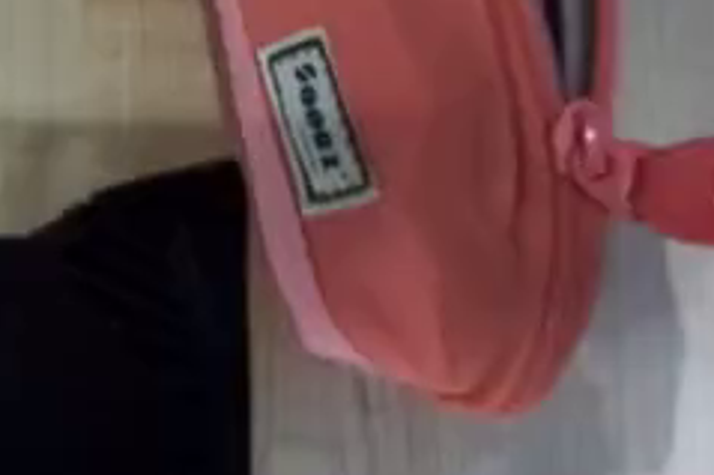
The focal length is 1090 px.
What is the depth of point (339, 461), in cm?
25.6
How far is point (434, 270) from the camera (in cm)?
20.5
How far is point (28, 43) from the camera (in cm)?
25.6
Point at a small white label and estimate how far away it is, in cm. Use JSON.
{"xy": [297, 61], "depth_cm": 21.4}
